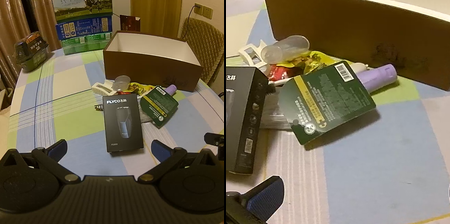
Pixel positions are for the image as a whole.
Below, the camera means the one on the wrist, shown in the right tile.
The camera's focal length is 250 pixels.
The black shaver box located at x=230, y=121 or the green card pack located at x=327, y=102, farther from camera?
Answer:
the green card pack
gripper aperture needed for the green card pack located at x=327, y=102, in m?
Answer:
about 0.109 m
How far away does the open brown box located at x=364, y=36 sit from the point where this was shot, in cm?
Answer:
about 36.0 cm
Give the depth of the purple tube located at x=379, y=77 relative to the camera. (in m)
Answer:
about 0.360 m
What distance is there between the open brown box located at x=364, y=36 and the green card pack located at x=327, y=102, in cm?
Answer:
about 12.0 cm
